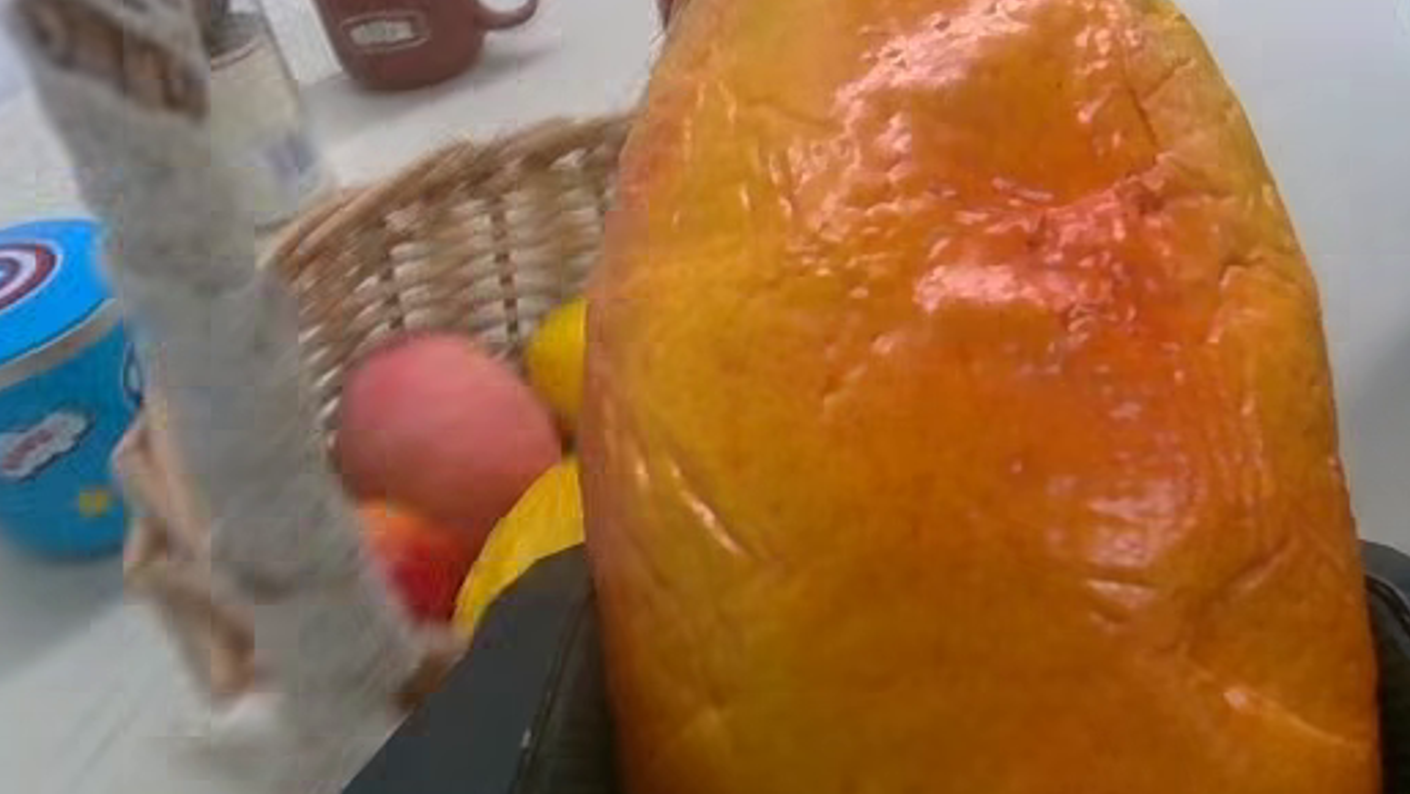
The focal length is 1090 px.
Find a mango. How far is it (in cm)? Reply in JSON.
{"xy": [989, 499], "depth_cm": 6.3}
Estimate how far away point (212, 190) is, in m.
0.107
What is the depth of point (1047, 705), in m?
0.062
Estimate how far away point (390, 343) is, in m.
0.288
